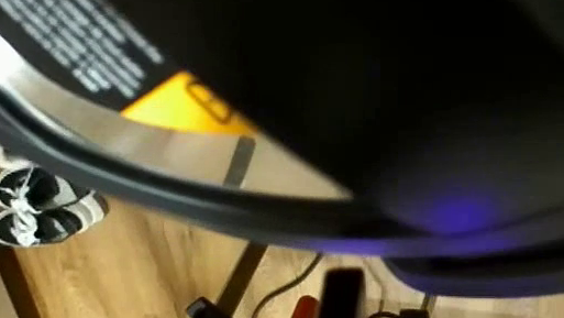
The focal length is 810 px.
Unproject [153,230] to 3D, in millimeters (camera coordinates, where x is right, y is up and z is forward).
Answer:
(-256, -150, 1732)

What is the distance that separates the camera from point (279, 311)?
1733 millimetres

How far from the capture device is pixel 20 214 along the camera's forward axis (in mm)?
1699

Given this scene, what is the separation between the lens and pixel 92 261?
6.044 feet

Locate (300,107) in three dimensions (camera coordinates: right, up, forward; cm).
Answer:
(0.3, 0.6, 10.1)

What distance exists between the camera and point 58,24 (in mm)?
140

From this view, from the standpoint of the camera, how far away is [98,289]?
1.89 metres

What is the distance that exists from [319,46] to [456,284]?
4.59 inches

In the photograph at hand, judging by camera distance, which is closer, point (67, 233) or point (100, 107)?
point (100, 107)

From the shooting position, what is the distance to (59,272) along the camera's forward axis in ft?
6.22

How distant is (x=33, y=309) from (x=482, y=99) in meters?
2.02

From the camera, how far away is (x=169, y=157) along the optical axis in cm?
15.2

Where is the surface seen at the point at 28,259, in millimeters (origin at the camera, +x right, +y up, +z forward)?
(-546, -225, 1905)

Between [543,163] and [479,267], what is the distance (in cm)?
10.0

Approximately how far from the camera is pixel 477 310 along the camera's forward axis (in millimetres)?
1547

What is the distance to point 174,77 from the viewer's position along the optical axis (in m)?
0.14

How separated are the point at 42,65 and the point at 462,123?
0.08 meters
